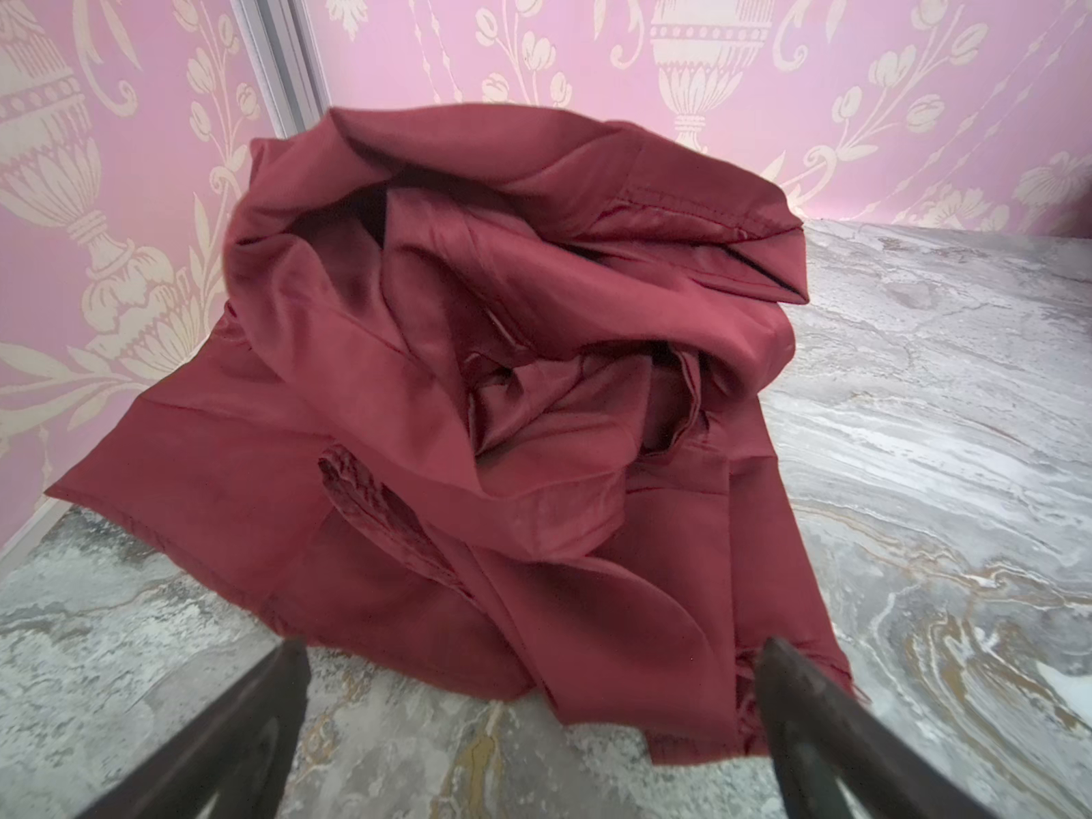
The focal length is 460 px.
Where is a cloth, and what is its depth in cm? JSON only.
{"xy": [377, 397], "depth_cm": 10.7}
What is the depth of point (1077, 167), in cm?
34.1
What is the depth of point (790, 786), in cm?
8.3
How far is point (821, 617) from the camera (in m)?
0.142
